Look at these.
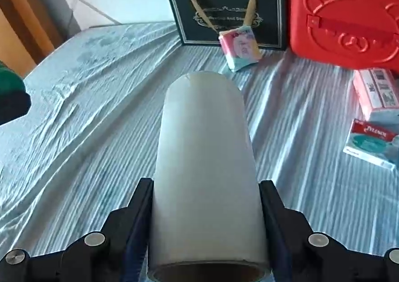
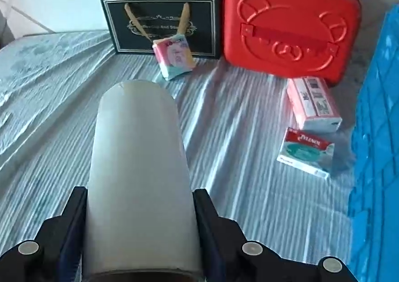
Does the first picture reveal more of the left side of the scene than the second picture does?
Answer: yes
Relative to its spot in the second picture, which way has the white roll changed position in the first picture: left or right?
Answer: right
